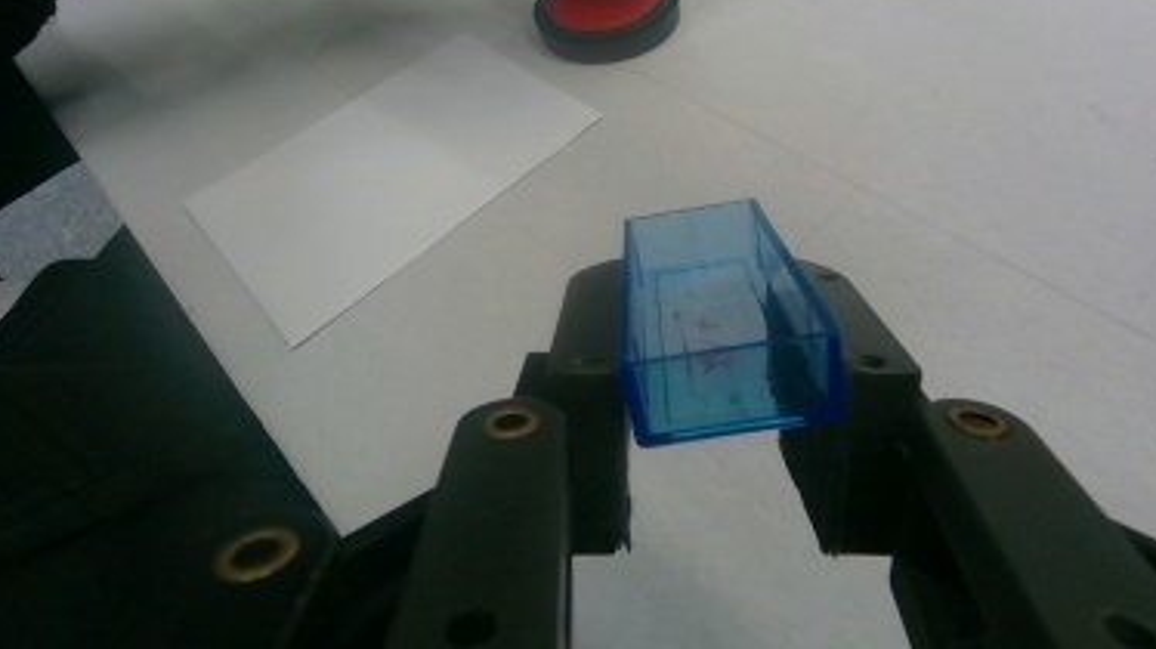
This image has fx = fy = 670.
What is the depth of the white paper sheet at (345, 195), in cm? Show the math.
True size ≈ 14.6 cm
Edge pixels: (240, 274), (518, 67)
Size in pixels = sqrt((518 - 240)^2 + (274 - 67)^2) = 347 px
Depth = focal length * true size / size in pixels = 670 * 14.6 / 347 = 28.2 cm
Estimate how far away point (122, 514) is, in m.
0.201
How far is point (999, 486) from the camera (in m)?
0.061
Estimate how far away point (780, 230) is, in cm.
23.6
